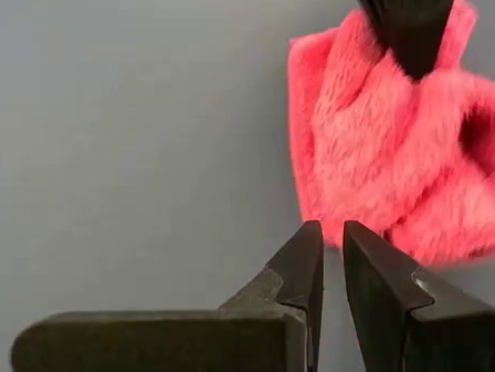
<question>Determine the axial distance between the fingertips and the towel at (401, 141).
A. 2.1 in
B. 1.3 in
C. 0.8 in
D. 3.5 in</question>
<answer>B. 1.3 in</answer>
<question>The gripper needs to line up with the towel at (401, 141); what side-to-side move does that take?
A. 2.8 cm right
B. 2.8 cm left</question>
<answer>A. 2.8 cm right</answer>
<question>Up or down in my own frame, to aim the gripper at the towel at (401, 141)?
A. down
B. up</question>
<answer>B. up</answer>
